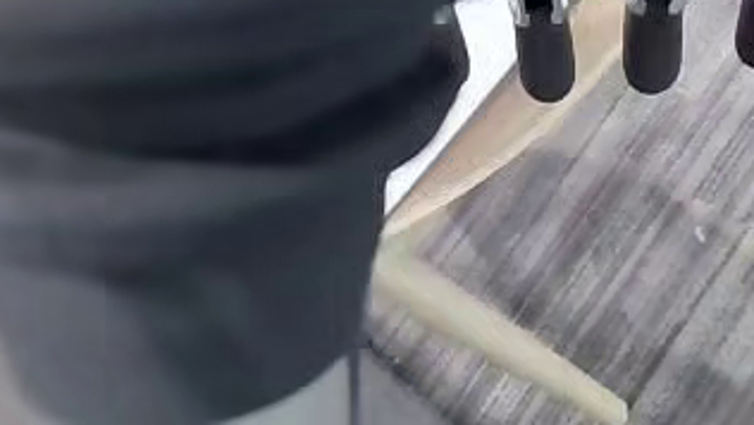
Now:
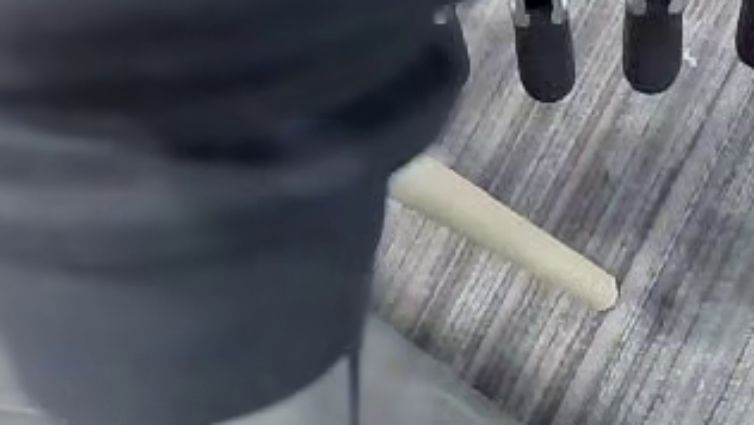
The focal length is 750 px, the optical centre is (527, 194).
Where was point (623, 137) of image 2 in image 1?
[641, 286]
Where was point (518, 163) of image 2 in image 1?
[549, 289]
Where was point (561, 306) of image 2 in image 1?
[578, 418]
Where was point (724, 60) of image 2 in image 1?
[724, 245]
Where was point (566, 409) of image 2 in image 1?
out of view
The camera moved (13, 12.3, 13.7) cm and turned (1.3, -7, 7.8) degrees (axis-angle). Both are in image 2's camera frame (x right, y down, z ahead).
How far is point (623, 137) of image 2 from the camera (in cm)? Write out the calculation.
Match in image 1: (641, 286)
Lens distortion: small
Corrected for the turn = (641, 286) rotated by (-1.3, 7, -7.8) degrees = (750, 283)
Shift in y = 283 - 137 = 146 px
Pixels from centre = 283 - 194 = 89 px
Depth = (focal length · move down - pixels from centre · move ahead) / shift = (750 · 12.3 - 89 · 13.7) / 146 = (9225 - 1219.3) / 146 = 8005.7 / 146 = 54.8 cm
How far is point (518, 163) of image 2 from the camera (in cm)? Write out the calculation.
Match in image 1: (549, 289)
Lens distortion: small
Corrected for the turn = (549, 289) rotated by (-1.3, 7, -7.8) degrees = (656, 297)
Shift in x = 656 - 518 = 138 px
Pixels from centre = 656 - 527 = 129 px
Depth = (focal length · move right - pixels from centre · move ahead) / shift = (750 · 13 - 129 · 13.7) / 138 = (9750 - 1767.3) / 138 = 7982.7 / 138 = 57.8 cm
